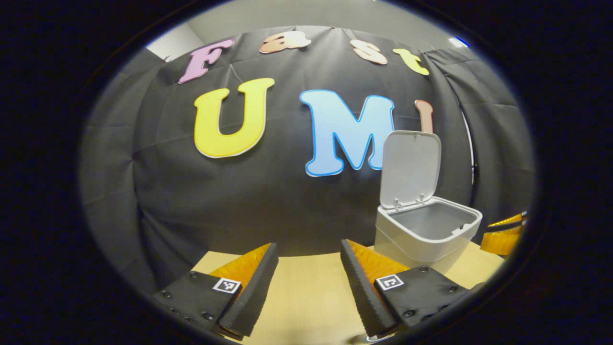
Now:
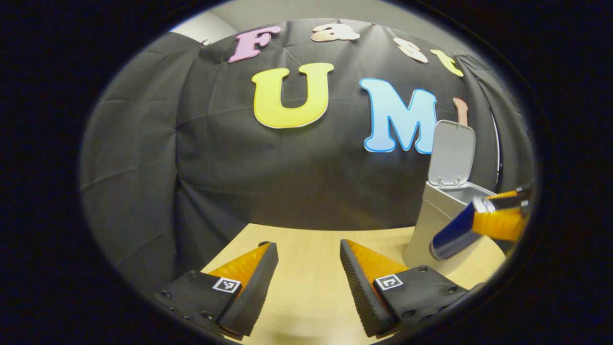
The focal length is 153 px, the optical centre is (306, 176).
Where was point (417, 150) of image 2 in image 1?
[371, 167]
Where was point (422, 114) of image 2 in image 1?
[376, 124]
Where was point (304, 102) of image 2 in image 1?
[240, 126]
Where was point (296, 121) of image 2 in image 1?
[233, 149]
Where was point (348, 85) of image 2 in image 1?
[290, 101]
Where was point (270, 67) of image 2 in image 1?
[213, 88]
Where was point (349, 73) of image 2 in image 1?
[292, 86]
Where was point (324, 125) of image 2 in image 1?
[264, 150]
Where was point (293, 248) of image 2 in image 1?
hidden
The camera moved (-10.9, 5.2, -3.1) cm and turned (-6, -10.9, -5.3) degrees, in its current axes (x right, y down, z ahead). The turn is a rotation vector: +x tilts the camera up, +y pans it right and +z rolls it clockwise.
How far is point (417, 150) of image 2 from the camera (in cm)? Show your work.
Match in image 1: (371, 167)
Lens distortion: too large to triangulate
Depth by eye: about 48.9 cm
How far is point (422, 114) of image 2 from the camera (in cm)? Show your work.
Match in image 1: (376, 124)
Lens distortion: too large to triangulate
Depth by eye: about 46.2 cm
